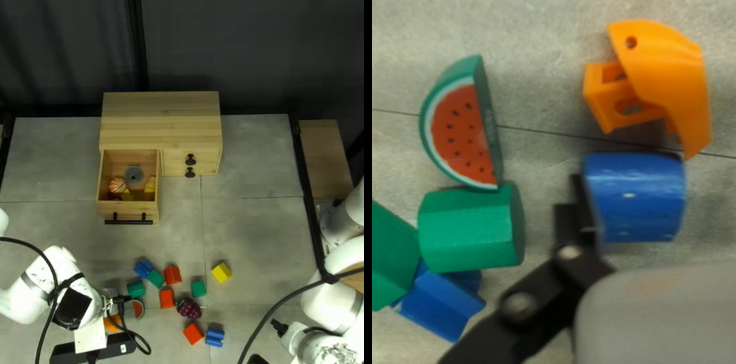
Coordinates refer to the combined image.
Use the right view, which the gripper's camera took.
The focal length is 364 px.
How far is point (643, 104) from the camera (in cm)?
13.4
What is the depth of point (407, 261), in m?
0.180
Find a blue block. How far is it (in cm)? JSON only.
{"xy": [637, 196], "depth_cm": 14.5}
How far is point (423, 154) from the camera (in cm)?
16.7
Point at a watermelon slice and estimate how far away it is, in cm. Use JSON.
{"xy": [463, 131], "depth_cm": 13.6}
